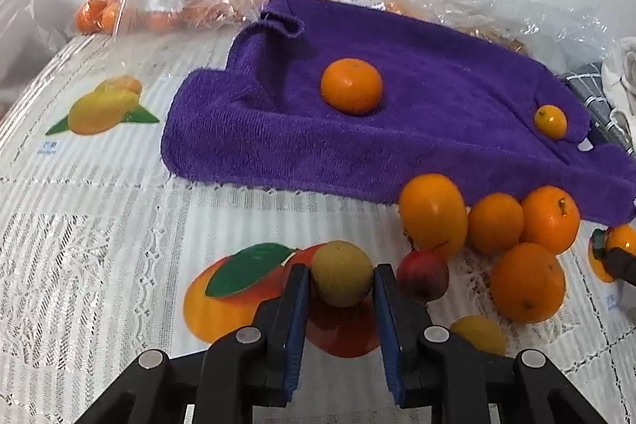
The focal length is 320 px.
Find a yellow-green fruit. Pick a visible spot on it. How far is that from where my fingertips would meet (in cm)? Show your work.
Where the fingertips would meet: at (341, 275), depth ≈ 13.1 cm
Yellow-green fruit: at (340, 268), depth ≈ 11.2 cm
Ahead = object depth - fingertip depth = 11.2 - 13.1 = -1.9 cm
Right of the fingertips ≈ 0.0 cm
Down from the fingertips ≈ -0.7 cm
Distance = sqrt(ahead^2 + right^2 + down^2) = sqrt((-1.9)^2 + 0.0^2 + (-0.7)^2) = 2.0 cm
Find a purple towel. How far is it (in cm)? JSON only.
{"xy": [457, 107], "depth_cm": 24.9}
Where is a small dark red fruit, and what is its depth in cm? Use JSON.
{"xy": [423, 276], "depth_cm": 12.7}
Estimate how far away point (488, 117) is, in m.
0.252
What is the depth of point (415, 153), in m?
0.153
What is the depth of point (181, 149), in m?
0.141
